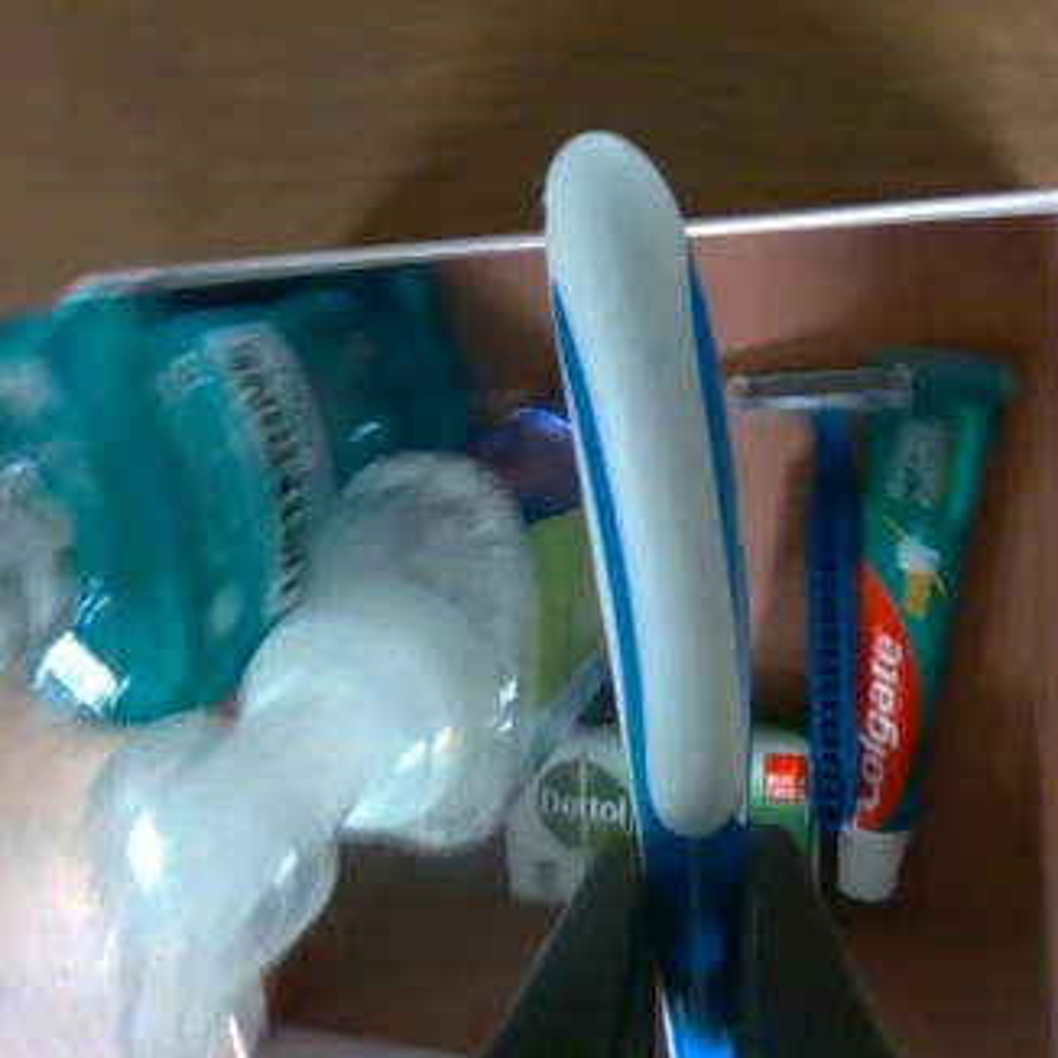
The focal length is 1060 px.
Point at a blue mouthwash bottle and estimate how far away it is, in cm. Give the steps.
Pixel: (79, 566)
Endpoints: (59, 307), (97, 715)
Apparent size = √((97 − 59)² + (715 − 307)²) = 410 px
Actual size ≈ 6.9 cm
Depth = focal length × actual size ÷ apparent size = 1060 × 6.9 ÷ 410 = 17.8 cm
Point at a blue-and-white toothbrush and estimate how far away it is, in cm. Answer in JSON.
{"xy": [627, 296], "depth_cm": 6.2}
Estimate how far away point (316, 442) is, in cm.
22.3
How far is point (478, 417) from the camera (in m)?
0.293
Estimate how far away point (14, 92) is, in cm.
30.8
